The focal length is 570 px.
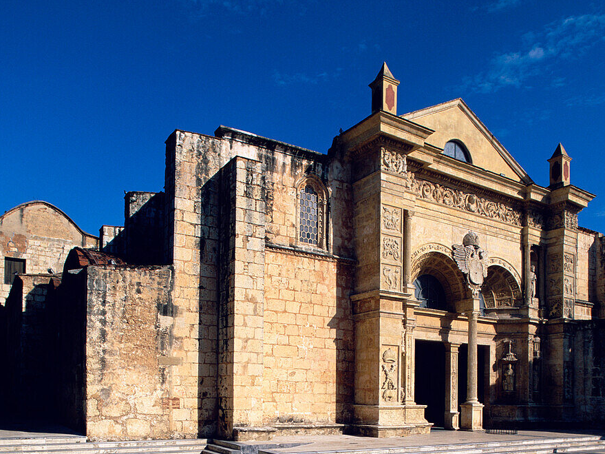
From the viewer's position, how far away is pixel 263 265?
1438 cm

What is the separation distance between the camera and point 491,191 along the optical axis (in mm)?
19887

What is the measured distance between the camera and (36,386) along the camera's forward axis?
17.9 metres

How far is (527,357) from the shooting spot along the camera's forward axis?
775 inches

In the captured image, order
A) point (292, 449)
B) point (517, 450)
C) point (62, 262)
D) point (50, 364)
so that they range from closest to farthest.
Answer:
1. point (292, 449)
2. point (517, 450)
3. point (50, 364)
4. point (62, 262)

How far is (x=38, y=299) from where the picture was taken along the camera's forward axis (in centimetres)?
1767

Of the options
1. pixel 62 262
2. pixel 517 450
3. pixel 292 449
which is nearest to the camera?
pixel 292 449

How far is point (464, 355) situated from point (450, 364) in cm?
231

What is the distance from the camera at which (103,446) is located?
39.9 feet

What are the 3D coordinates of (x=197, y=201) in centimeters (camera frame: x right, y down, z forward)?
(-267, -65, 1471)

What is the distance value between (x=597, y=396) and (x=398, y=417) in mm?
9164

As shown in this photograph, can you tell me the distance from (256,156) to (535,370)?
12483 millimetres

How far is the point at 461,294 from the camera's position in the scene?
1883 cm

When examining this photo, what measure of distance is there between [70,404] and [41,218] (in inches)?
517

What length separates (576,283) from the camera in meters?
21.6

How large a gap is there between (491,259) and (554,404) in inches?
215

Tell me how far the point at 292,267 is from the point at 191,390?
4.10 meters

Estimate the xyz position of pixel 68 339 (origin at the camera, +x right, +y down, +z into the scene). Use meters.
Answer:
(-6.12, 2.94, 15.10)

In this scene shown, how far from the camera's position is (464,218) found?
19.2 m

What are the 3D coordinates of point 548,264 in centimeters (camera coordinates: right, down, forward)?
(911, 140, 2107)

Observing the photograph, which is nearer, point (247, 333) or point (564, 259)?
point (247, 333)

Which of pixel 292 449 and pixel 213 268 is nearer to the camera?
pixel 292 449
